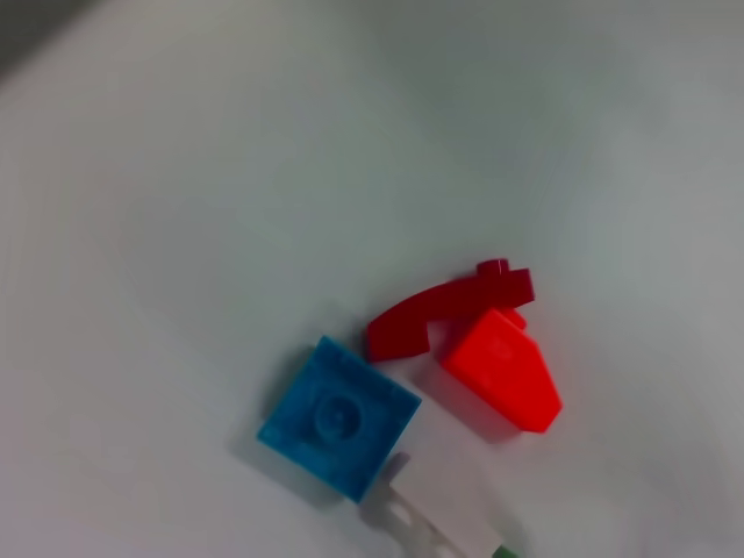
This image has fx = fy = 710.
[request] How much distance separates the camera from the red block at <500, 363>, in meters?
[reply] 0.19 meters
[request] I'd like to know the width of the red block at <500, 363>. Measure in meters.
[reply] 0.02 meters
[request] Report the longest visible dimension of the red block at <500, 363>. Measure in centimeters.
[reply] 3 centimeters
